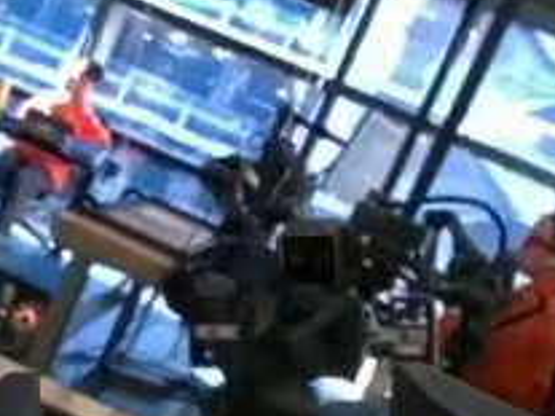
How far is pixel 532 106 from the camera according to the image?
5.127 m

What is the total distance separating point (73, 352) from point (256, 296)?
2.524 metres

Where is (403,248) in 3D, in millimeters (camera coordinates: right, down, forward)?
(95, 32, 707)

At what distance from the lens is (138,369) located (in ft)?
10.415

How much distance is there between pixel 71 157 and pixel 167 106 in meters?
0.737

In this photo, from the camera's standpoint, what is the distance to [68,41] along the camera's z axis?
476.1cm

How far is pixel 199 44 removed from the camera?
4.861 metres

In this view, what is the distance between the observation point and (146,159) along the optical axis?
15.860 ft

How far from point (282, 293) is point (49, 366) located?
177.1cm

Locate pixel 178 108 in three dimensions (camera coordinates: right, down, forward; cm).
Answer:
(-56.9, -55.1, 485.2)

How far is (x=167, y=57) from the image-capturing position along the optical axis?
4839mm

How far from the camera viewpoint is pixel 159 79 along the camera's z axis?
4837 millimetres

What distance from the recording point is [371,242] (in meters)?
0.700

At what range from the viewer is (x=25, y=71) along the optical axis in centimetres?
472.2

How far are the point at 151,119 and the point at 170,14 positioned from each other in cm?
58.3

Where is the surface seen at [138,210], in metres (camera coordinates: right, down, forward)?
(-0.415, 0.008, 2.524)
